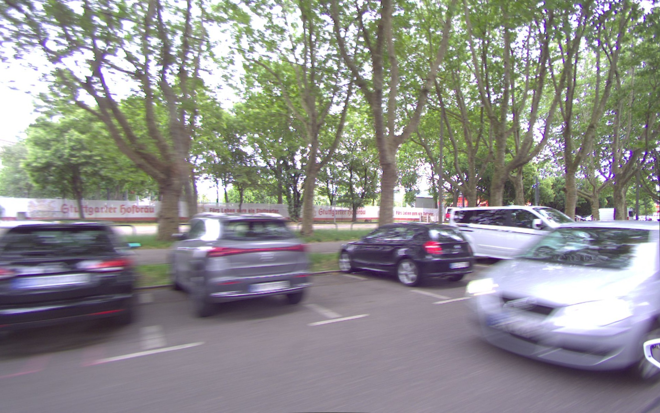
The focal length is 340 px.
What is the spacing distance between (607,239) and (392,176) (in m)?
8.33

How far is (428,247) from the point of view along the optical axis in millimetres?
7417

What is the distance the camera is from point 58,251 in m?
3.73

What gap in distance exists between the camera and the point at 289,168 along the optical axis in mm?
38778

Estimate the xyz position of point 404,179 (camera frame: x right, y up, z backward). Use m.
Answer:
(11.80, 4.71, -55.89)

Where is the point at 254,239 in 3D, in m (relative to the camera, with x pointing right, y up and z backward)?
(-1.19, -0.44, -5.19)

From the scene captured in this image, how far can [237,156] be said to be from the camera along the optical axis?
40068 mm

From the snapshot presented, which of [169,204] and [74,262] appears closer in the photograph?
[74,262]

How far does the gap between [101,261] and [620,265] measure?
6098 mm

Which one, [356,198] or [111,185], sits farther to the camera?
[111,185]

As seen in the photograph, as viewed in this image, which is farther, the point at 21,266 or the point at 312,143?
the point at 312,143

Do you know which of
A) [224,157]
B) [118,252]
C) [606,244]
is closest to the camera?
[118,252]

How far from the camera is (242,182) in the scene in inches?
1512

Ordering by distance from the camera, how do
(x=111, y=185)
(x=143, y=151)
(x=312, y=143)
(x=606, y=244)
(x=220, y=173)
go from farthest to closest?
(x=111, y=185) > (x=220, y=173) > (x=312, y=143) > (x=143, y=151) > (x=606, y=244)

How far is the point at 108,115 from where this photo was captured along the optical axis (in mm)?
13567

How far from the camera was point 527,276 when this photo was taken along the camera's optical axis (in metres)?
4.11

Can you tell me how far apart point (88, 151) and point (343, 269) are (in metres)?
28.8

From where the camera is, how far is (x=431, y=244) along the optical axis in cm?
728

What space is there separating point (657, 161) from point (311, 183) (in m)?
62.0

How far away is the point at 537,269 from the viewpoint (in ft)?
13.8

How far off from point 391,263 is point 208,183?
1417 inches

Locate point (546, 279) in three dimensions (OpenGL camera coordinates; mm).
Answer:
(2450, -776, -3869)

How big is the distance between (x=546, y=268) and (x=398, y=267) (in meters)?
3.96
